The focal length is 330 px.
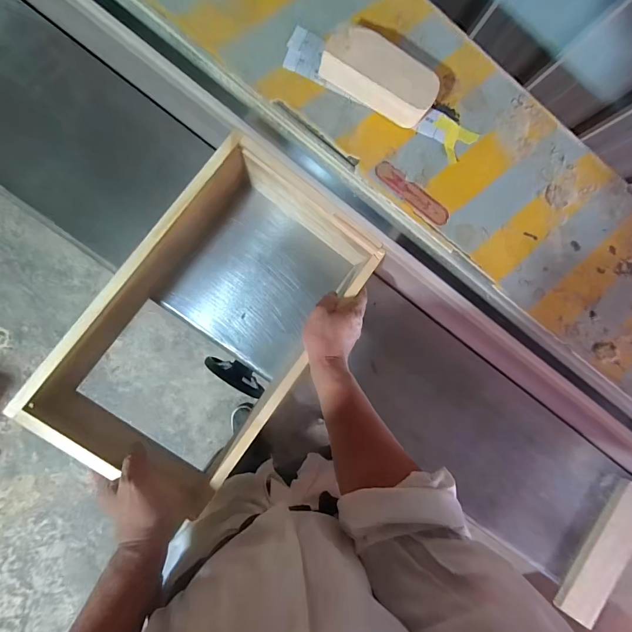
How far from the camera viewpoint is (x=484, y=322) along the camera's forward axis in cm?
48.0

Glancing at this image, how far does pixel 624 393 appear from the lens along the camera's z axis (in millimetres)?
413

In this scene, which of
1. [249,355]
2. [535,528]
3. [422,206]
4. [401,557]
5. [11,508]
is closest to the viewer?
[401,557]

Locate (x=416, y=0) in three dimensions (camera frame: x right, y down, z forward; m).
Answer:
(0.113, -0.353, 0.372)

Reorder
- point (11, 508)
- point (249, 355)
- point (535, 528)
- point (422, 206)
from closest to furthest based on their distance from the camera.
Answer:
1. point (422, 206)
2. point (249, 355)
3. point (535, 528)
4. point (11, 508)

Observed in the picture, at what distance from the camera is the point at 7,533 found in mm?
1221

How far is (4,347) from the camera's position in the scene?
124.0 cm

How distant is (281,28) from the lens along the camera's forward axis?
13.95 inches

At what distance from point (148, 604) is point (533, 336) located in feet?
1.75

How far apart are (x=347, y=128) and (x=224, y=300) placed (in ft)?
1.03

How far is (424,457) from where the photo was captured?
58.0 centimetres

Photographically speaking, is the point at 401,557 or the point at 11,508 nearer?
the point at 401,557

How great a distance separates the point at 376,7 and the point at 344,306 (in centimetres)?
34.0

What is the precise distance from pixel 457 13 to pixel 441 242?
97.1 cm

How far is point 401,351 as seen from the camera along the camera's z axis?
1.971 feet

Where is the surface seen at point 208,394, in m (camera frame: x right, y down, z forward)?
(-0.434, 0.316, 1.339)

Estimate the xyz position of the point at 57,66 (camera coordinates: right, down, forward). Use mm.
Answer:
(-404, -390, 519)

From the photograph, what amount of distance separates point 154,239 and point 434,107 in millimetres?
371

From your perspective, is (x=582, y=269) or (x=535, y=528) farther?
(x=535, y=528)

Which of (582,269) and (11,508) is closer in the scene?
(582,269)

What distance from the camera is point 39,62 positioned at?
0.51 m

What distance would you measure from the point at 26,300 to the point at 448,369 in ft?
4.79

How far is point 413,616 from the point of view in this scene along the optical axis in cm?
26.0
